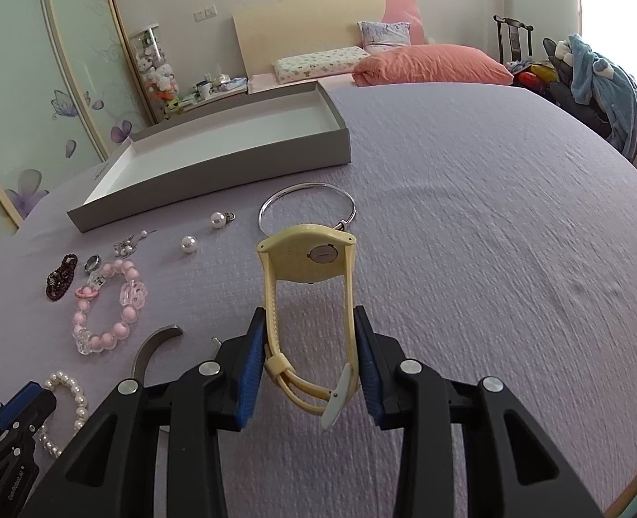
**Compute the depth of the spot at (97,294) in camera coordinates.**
Roughly 0.18 m.

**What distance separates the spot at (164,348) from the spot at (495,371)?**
Roughly 0.18 m.

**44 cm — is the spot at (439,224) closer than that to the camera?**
Yes.

